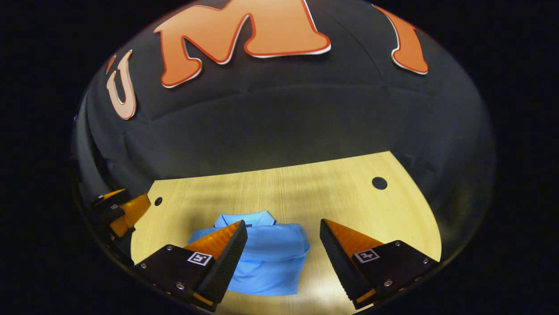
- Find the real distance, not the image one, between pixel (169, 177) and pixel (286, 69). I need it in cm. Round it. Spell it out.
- Sixty-three centimetres
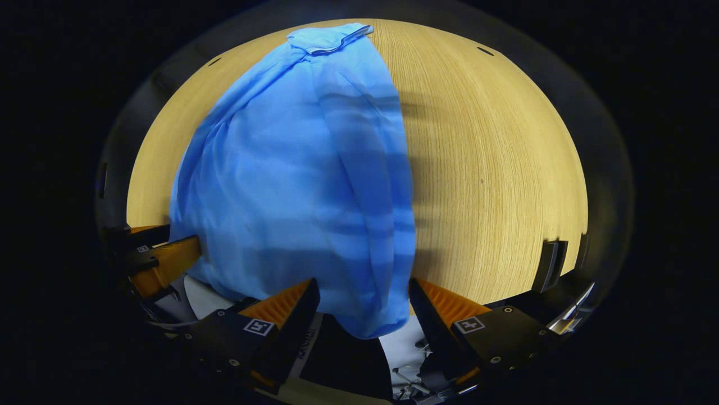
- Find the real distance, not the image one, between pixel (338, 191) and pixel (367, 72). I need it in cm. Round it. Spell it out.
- Sixteen centimetres
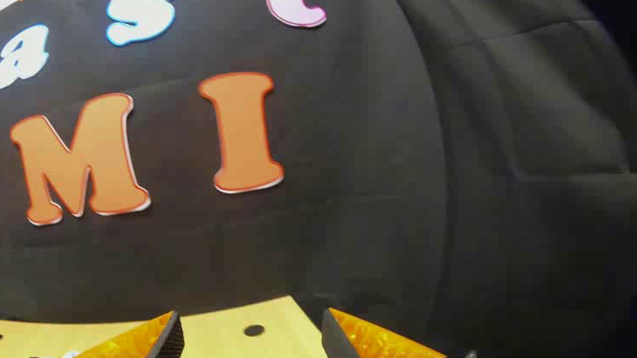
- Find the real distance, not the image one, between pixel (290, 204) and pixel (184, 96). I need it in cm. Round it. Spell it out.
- Thirty-eight centimetres
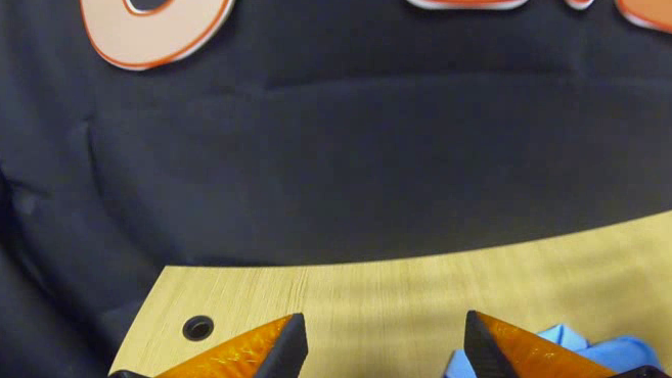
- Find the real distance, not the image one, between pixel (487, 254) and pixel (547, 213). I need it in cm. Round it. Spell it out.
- Thirteen centimetres
